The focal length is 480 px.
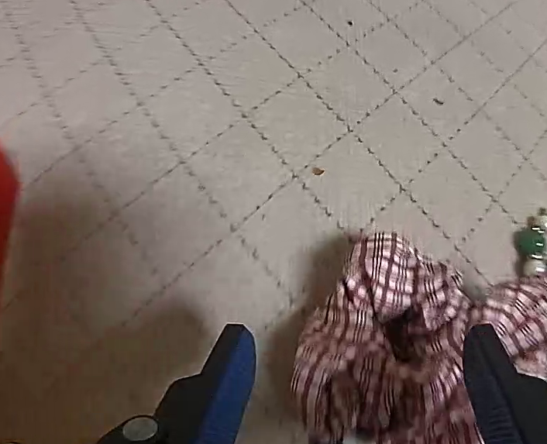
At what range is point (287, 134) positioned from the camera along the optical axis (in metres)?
0.200

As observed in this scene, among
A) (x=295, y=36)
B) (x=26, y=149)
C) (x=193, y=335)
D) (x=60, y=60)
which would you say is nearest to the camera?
(x=193, y=335)

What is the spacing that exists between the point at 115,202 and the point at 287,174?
0.070 meters

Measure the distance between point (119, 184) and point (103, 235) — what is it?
2.2cm

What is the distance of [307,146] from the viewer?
0.199m

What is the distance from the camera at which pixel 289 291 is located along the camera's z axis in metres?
0.172

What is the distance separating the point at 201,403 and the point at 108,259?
97mm

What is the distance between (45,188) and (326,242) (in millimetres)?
115

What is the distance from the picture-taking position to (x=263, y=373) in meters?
0.159

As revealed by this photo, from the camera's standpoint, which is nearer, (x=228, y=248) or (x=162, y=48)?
(x=228, y=248)

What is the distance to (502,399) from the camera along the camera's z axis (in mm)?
80

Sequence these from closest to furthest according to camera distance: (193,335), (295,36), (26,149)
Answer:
1. (193,335)
2. (26,149)
3. (295,36)

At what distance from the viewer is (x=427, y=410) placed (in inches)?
5.11

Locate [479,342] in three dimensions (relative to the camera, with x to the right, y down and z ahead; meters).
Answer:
(0.045, 0.028, 0.098)

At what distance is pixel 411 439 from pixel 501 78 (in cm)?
19.8

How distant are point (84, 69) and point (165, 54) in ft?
0.129

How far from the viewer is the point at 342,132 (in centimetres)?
20.4

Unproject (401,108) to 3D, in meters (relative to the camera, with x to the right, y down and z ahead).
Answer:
(0.059, -0.053, 0.214)

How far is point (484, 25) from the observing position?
0.823 feet

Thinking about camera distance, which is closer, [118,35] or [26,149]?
[26,149]

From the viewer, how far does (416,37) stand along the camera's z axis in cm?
23.6

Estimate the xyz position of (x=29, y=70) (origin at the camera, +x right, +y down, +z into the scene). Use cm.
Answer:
(-12.0, -7.0, 20.0)

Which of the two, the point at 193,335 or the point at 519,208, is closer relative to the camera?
the point at 193,335
